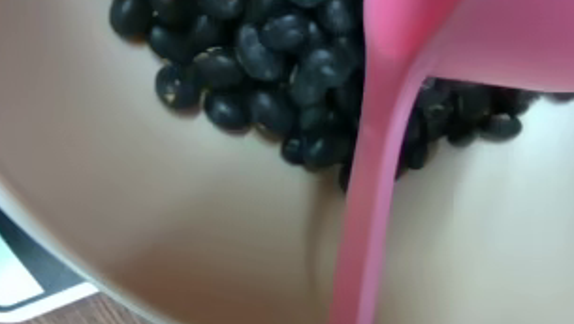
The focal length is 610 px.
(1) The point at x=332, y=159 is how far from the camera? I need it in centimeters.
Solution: 13.4 centimeters
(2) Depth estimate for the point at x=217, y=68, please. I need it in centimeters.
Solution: 12.2 centimeters
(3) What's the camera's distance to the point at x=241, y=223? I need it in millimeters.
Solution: 114 millimeters
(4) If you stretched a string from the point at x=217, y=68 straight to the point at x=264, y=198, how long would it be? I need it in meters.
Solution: 0.027 meters
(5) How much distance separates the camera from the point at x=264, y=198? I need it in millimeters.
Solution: 123 millimeters
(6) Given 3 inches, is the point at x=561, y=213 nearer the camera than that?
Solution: no
